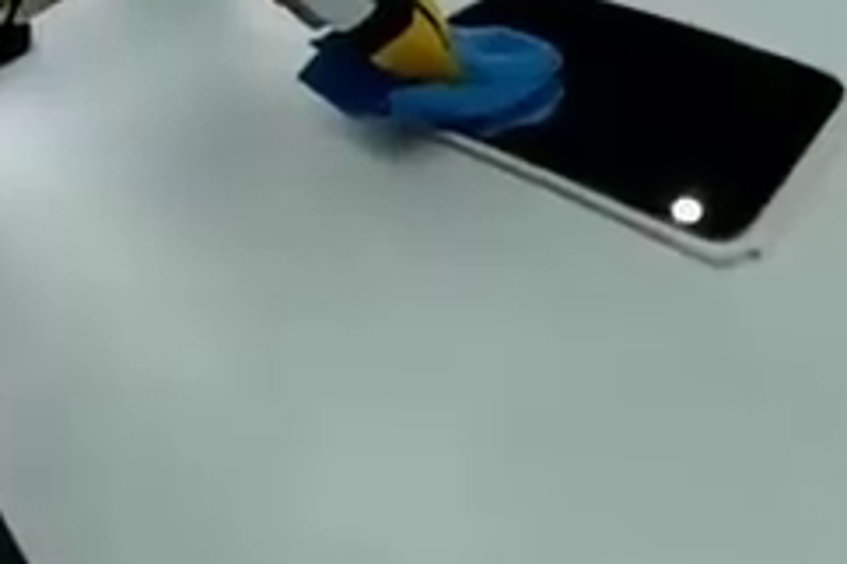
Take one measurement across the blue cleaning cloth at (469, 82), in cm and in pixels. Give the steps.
Physical size ≈ 12.7 cm
Opposite edges: (302, 82), (561, 82)
Size in pixels = 561 − 302 = 259 px
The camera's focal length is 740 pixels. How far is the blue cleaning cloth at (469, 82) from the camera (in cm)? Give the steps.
Depth = focal length × physical size / size in pixels = 740 × 12.7 / 259 = 36.3 cm
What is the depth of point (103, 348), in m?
0.297
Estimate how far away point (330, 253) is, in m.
0.308
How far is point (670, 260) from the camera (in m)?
0.267
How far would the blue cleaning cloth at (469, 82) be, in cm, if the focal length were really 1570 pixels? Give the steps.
Depth = focal length × physical size / size in pixels = 1570 × 12.7 / 259 = 77.0 cm
